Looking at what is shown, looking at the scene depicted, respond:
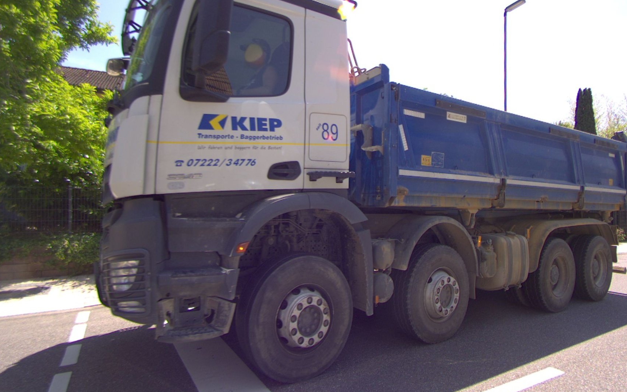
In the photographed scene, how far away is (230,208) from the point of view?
9.38 ft

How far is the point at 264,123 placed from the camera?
2956mm

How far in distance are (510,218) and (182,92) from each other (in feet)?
18.0

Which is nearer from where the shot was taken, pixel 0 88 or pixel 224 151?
pixel 224 151

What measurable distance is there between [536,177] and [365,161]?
3030 mm

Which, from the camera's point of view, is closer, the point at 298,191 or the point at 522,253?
the point at 298,191

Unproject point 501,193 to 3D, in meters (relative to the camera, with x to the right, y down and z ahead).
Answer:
(2.37, -0.03, 4.54)

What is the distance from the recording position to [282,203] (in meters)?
3.22

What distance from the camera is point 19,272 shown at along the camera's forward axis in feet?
21.0

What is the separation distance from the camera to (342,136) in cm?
334

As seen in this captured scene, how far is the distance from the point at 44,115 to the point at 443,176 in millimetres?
6605

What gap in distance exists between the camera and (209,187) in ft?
9.10

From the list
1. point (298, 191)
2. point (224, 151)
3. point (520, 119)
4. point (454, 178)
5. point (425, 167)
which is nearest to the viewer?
point (224, 151)

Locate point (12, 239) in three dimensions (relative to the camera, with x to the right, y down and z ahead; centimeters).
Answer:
(-537, 75, 644)

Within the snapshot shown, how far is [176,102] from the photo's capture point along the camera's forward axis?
3.34 m

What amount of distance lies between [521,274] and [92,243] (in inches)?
288

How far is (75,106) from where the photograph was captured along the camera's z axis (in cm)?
754

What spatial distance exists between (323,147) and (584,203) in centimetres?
500

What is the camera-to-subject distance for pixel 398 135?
4038mm

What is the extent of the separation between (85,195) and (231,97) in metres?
6.61

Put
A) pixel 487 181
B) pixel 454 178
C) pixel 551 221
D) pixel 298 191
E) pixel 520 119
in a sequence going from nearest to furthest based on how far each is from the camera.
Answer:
pixel 298 191 < pixel 454 178 < pixel 487 181 < pixel 520 119 < pixel 551 221

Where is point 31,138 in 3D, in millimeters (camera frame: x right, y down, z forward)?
(-6430, -1252, 8257)
